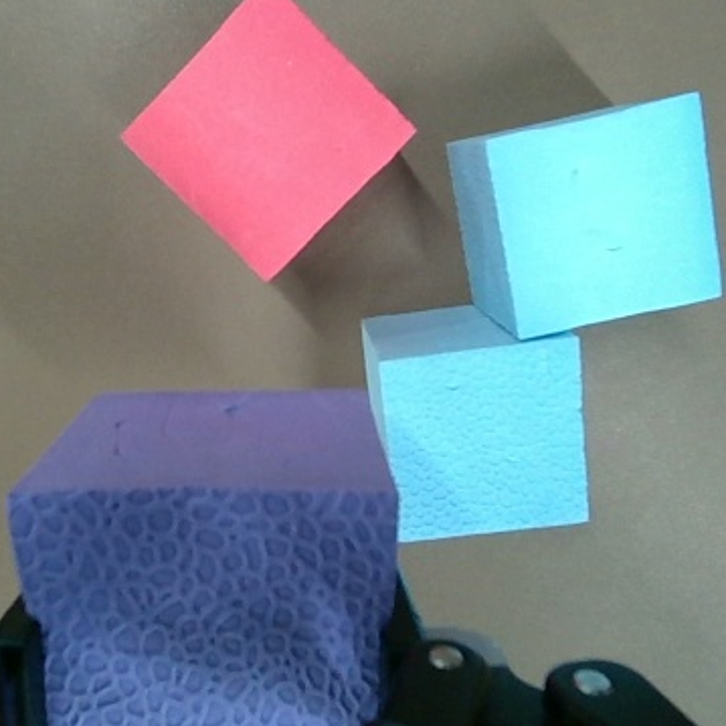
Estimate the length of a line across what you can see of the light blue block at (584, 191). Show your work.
Real size ≈ 5.9 cm
Endpoints: (569, 119), (612, 318)
Apparent size = sqrt((612 - 569)^2 + (318 - 119)^2) = 204 px
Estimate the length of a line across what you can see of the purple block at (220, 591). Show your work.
Real size ≈ 5.9 cm
Endpoints: (23, 591), (393, 591)
Apparent size = 393 - 23 = 370 px
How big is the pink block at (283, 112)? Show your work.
Real size ≈ 6.0 cm
Endpoints: (190, 206), (342, 55)
Apparent size = sqrt((342 - 190)^2 + (206 - 55)^2) = 214 px
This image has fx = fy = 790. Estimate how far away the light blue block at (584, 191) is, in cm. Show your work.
Distance from the camera = focal length * real size / apparent size = 790 * 5.9 / 204 = 22.8 cm
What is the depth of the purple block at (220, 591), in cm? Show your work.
Distance from the camera = focal length * real size / apparent size = 790 * 5.9 / 370 = 12.6 cm
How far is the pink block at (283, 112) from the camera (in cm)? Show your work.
Distance from the camera = focal length * real size / apparent size = 790 * 6.0 / 214 = 22.1 cm
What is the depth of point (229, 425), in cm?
15.1
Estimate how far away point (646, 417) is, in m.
0.30
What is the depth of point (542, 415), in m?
0.23
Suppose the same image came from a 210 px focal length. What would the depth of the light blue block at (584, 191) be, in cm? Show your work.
Distance from the camera = focal length * real size / apparent size = 210 * 5.9 / 204 = 6.1 cm
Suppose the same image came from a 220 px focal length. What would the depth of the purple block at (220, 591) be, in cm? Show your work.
Distance from the camera = focal length * real size / apparent size = 220 * 5.9 / 370 = 3.5 cm
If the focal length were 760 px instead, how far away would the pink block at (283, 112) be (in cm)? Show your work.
Distance from the camera = focal length * real size / apparent size = 760 * 6.0 / 214 = 21.3 cm
